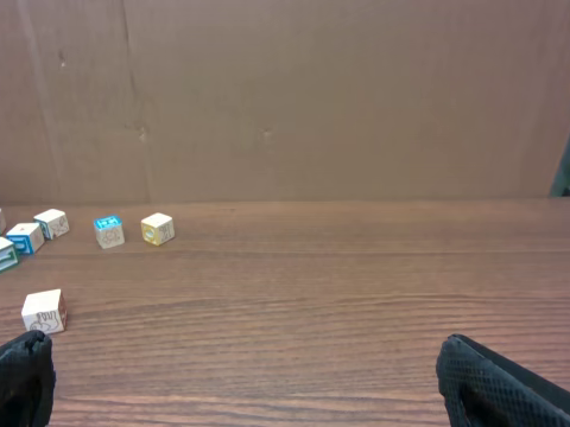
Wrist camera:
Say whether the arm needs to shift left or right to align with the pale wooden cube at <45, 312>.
Left

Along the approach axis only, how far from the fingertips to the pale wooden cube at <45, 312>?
20.8 cm

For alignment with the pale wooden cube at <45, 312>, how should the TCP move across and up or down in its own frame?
Left by 19.3 cm, down by 15.9 cm

